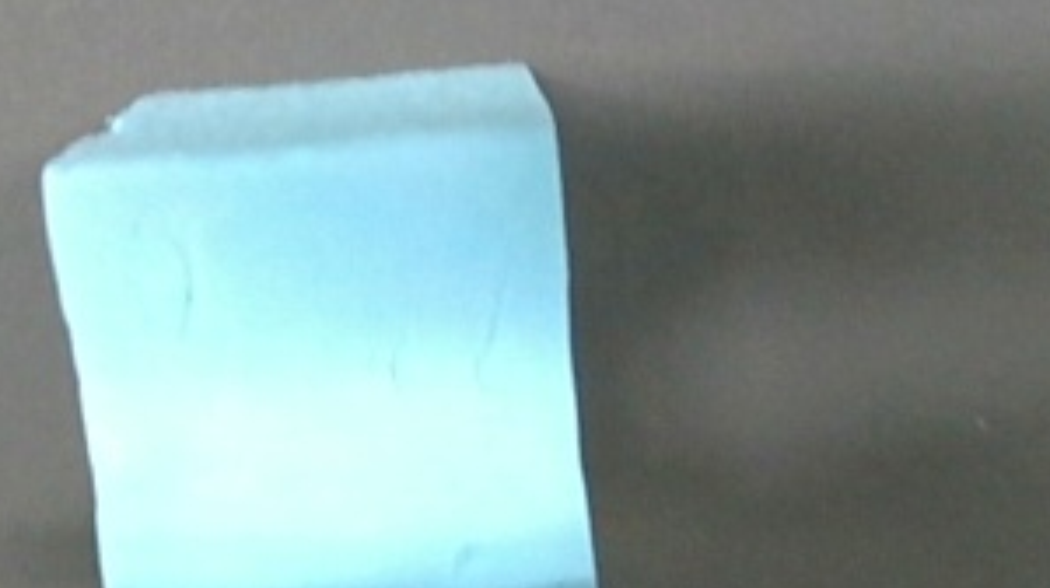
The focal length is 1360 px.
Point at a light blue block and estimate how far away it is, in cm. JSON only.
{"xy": [309, 274], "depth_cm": 15.3}
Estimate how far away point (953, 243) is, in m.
0.207
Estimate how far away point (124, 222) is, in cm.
15.3
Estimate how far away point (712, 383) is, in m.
0.214
